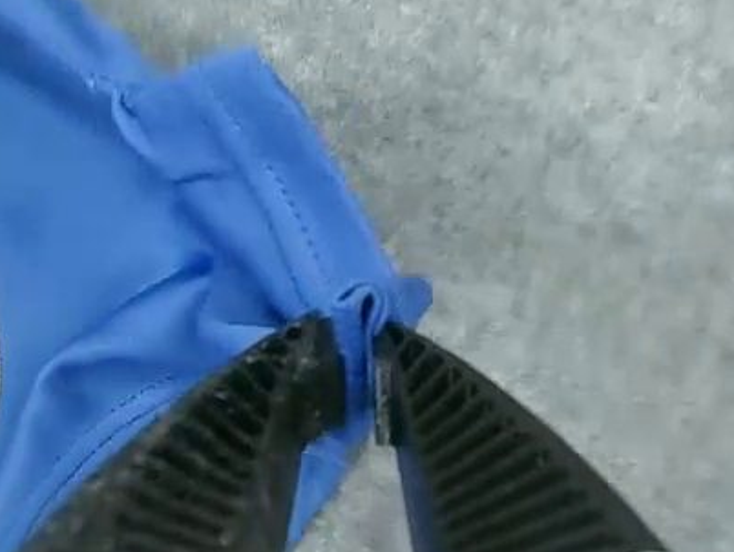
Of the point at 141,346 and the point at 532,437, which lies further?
the point at 141,346

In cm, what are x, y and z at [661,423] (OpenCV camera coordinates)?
(8.8, 4.4, 25.0)

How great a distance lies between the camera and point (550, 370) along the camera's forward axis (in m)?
0.242

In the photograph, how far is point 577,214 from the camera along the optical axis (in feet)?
0.786

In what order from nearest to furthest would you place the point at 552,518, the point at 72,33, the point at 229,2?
the point at 552,518 < the point at 72,33 < the point at 229,2

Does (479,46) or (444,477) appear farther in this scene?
(479,46)

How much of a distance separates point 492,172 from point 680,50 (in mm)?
69

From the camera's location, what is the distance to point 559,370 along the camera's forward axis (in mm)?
243

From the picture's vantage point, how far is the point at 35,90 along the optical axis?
7.37 inches

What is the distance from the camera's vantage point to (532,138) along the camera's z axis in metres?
0.235

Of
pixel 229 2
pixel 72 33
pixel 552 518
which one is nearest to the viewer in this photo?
pixel 552 518

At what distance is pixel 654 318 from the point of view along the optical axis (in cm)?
24.7

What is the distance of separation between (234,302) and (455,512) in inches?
4.07

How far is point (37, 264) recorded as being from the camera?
0.627 feet

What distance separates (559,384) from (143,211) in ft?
0.421

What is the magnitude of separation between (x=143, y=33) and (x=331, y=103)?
5.2cm

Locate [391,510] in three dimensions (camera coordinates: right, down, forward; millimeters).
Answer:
(7, 65, 238)

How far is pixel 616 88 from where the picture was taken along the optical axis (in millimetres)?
238

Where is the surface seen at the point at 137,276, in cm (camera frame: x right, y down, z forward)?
(-5.2, 0.0, 19.0)

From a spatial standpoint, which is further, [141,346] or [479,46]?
[479,46]

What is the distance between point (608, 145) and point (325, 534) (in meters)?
0.136

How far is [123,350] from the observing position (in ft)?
0.608

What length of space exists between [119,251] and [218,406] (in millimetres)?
91
